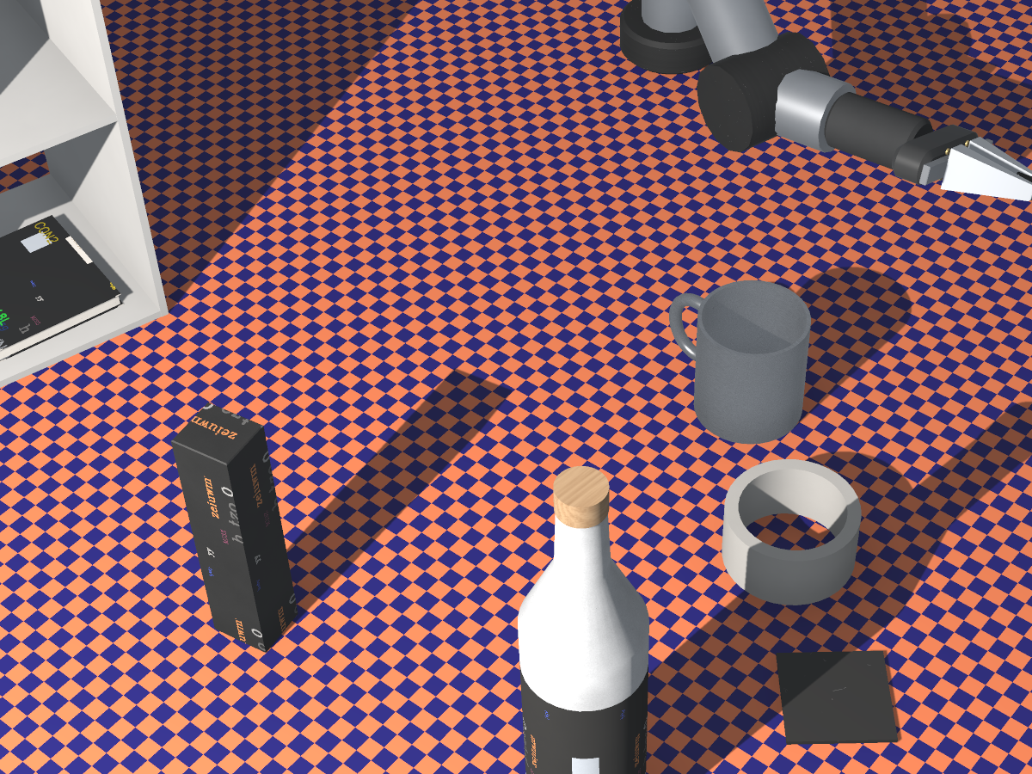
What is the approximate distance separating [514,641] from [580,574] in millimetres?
289

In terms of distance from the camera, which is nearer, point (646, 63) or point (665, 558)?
point (665, 558)

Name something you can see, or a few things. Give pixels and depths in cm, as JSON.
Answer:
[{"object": "tile", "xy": [836, 697], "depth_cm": 128.8}]

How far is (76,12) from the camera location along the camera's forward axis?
141.4 cm

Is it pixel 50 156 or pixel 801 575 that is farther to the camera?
pixel 50 156

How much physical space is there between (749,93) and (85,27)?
0.515 metres

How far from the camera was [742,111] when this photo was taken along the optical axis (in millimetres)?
1537

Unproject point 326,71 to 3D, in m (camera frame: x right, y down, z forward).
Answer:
(-0.179, -0.298, 1.820)

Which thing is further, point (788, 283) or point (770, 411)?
point (788, 283)

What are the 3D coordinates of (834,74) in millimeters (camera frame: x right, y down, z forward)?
(296, -290, 1789)

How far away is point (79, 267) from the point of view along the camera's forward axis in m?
1.604

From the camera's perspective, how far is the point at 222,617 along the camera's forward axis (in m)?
1.334

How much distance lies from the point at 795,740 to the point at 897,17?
0.849m

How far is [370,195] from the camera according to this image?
5.532 feet

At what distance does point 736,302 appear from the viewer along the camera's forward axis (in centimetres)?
146.4

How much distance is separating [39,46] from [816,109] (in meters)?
0.611

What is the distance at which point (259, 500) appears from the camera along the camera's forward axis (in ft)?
4.106

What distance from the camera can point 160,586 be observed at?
1.380 metres
